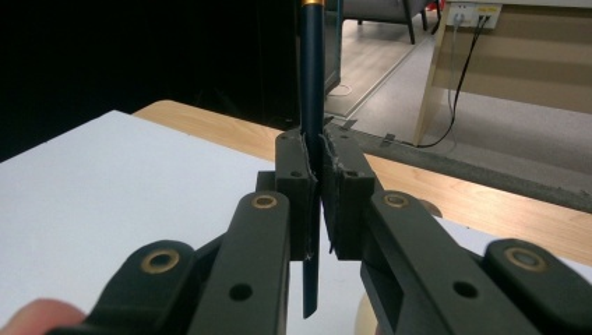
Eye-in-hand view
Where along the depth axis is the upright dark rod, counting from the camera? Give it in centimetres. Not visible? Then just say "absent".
9 centimeters
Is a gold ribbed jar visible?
no
